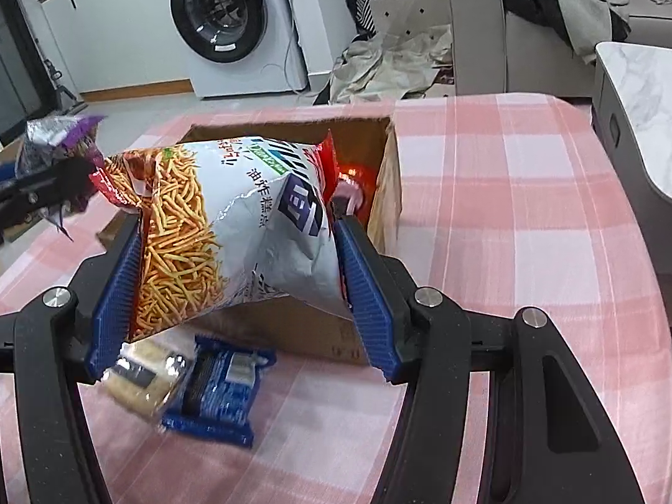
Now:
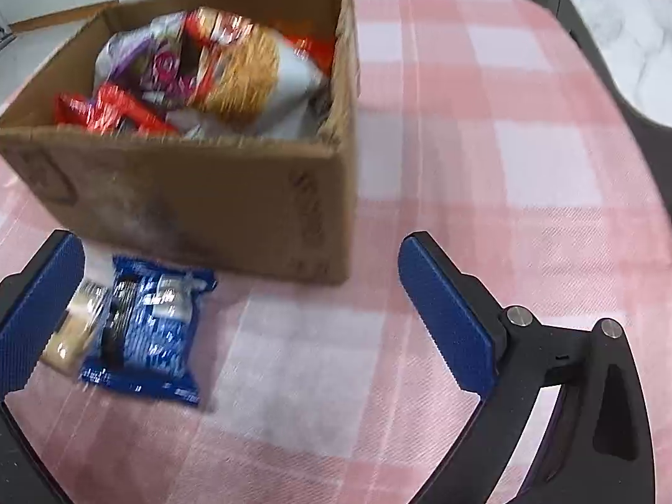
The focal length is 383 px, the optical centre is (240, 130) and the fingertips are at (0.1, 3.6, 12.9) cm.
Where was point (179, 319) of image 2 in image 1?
[245, 385]
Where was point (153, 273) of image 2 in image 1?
[227, 350]
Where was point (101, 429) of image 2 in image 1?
[171, 462]
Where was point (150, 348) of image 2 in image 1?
[221, 404]
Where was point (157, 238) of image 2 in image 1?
[231, 324]
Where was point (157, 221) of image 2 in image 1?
[231, 313]
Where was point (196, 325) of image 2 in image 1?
[257, 390]
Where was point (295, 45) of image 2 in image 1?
[347, 174]
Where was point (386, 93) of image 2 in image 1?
[426, 205]
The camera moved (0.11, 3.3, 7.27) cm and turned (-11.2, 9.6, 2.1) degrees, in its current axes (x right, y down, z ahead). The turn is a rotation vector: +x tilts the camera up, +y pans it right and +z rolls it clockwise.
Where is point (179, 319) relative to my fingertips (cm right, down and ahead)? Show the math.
In image 1: (245, 385)
Lens distortion: too large to triangulate
Depth by eye ≈ 18.9 cm
Right of the camera ≈ -3.3 cm
Down from the camera ≈ 10.4 cm
From the fingertips = (right, down, depth) − fingertips = (-3.3, 10.4, 18.9) − (0.1, 3.6, 12.9) = (-3.4, 6.8, 6.0) cm
Between the fingers? no
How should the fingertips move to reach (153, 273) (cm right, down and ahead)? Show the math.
In image 1: (227, 350)
Lens distortion: too large to triangulate
Depth by eye ≈ 20.9 cm
Right of the camera ≈ -5.1 cm
Down from the camera ≈ 8.4 cm
From the fingertips = (right, down, depth) − fingertips = (-5.1, 8.4, 20.9) − (0.1, 3.6, 12.9) = (-5.2, 4.8, 8.0) cm
Between the fingers? no
